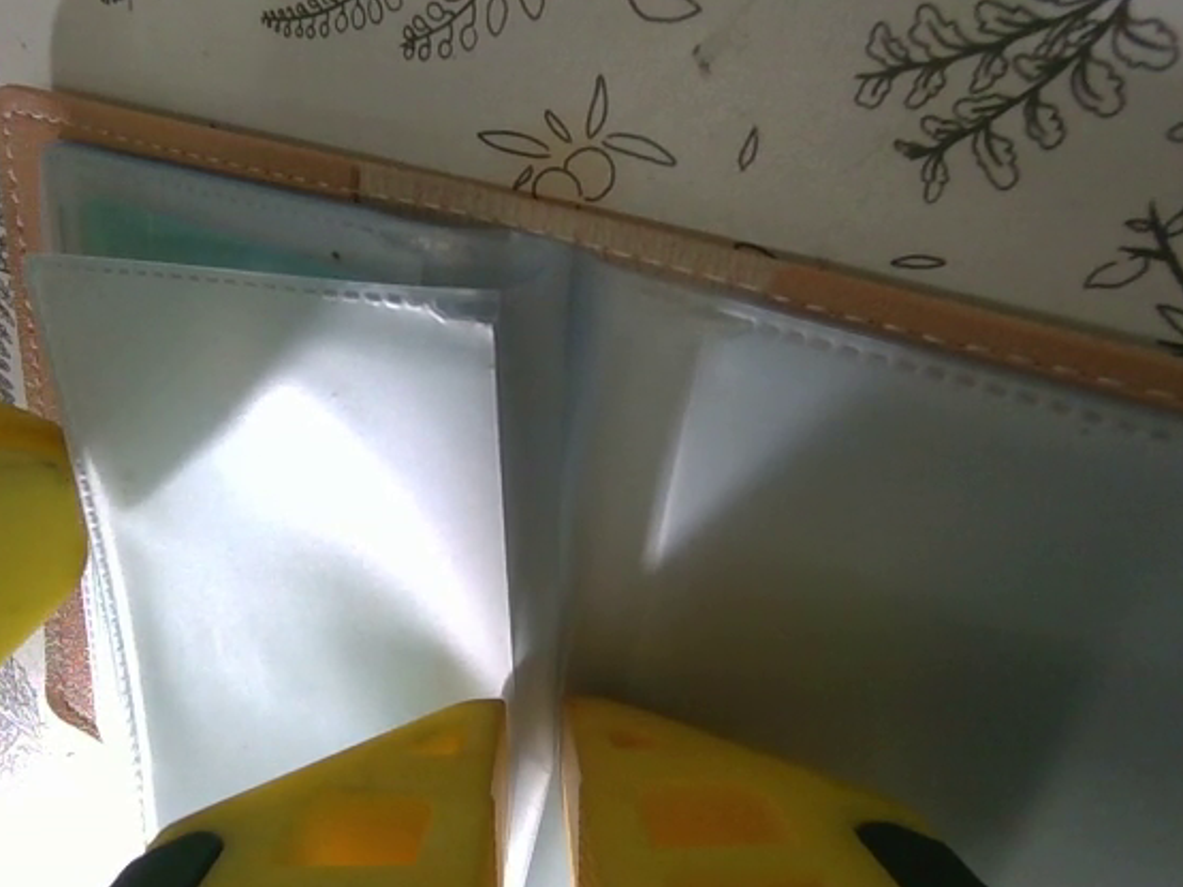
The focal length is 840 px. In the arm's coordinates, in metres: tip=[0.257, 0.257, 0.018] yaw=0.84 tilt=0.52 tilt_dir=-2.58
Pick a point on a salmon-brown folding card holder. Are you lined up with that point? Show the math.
Salmon-brown folding card holder: pixel (426, 441)
Going straight down, the gripper lands at: (541, 731)
Error right in the image ≈ -0.011 m
Error up in the image ≈ 0.035 m
Image right, in the arm's axes = (cos(yaw), sin(yaw)) = (cos(0.84), sin(0.84)) = (0.667, 0.745)
Image up, in the arm's axes = (-sin(yaw), cos(yaw)) = (-0.745, 0.667)
Move = error right × image right + error up × image up = -0.011 × (0.667, 0.745) + 0.035 × (-0.745, 0.667) = (-0.033, 0.015) m
New position = tip + move = (0.257, 0.257) + (-0.033, 0.015) = (0.224, 0.272) m
Distance to move = √((-0.033)² + 0.015²) = 0.036 m
Lined up (within 0.02 m)? 0.036 ≥ 0.02, so no
